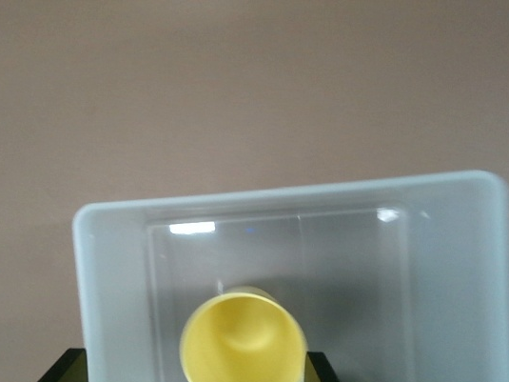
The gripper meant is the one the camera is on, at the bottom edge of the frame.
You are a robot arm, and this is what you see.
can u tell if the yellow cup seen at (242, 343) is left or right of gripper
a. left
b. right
b.
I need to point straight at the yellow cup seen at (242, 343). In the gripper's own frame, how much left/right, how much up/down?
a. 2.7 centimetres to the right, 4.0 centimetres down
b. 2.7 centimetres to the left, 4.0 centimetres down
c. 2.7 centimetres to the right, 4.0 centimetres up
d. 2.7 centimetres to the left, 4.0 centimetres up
a.
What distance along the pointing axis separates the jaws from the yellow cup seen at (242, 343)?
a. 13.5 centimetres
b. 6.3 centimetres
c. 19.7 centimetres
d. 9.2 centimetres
a.
